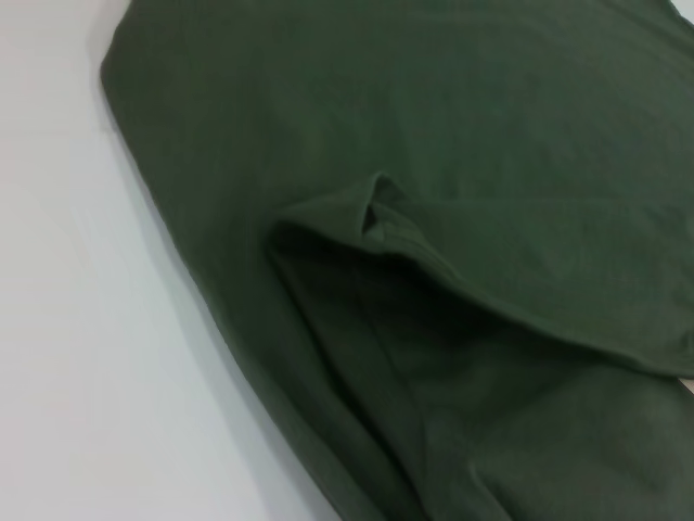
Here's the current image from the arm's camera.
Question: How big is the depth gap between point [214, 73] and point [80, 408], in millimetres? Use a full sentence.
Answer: The front-to-back separation from point [80, 408] back to point [214, 73] is 125 mm.

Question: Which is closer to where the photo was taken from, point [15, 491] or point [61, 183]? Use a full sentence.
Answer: Weighing point [15, 491] against point [61, 183] for camera distance, the nearer is point [15, 491].

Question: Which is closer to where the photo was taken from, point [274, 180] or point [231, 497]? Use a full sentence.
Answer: Comparing point [274, 180] with point [231, 497], the nearer to the camera is point [231, 497].

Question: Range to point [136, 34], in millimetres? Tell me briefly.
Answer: The picture puts point [136, 34] at a depth of 340 mm.

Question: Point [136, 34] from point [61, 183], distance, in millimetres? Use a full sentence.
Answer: Measured in 3D, the distance from point [136, 34] to point [61, 183] is 112 mm.

